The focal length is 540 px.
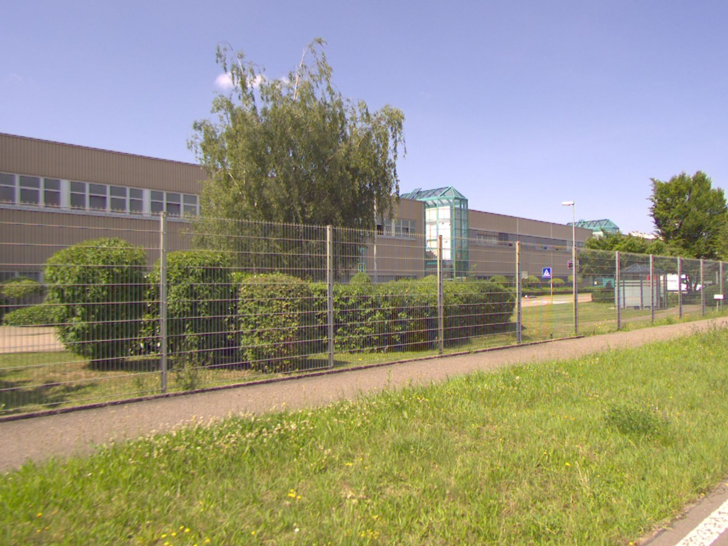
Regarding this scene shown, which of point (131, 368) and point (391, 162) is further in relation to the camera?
point (391, 162)

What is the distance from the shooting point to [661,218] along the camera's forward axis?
45.2m

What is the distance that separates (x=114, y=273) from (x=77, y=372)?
1501 mm

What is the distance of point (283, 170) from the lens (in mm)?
18037

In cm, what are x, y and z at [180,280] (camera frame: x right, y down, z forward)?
(-292, 11, 854)

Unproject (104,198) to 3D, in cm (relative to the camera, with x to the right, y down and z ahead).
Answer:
(-1654, -455, 3400)

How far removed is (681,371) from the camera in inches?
299

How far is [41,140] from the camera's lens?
103 feet

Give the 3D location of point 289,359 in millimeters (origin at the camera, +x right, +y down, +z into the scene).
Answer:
(-1243, 1378, 8932)

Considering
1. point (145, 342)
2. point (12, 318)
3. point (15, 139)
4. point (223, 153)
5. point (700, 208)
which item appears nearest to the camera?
point (12, 318)

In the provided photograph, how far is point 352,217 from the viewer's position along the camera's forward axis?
72.8 ft

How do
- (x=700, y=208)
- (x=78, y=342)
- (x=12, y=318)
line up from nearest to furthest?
(x=12, y=318) < (x=78, y=342) < (x=700, y=208)

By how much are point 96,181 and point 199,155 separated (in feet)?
58.7

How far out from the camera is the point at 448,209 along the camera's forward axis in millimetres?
60872

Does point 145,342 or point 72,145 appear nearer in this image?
point 145,342

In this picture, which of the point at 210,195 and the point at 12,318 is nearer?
the point at 12,318

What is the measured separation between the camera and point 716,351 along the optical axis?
957 cm

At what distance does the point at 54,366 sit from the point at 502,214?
6460 cm

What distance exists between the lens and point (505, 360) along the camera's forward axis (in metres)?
8.79

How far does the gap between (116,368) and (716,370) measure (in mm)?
8818

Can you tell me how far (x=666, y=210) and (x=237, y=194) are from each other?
3769 centimetres

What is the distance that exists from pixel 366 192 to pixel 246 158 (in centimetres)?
475

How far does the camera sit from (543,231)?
7636cm
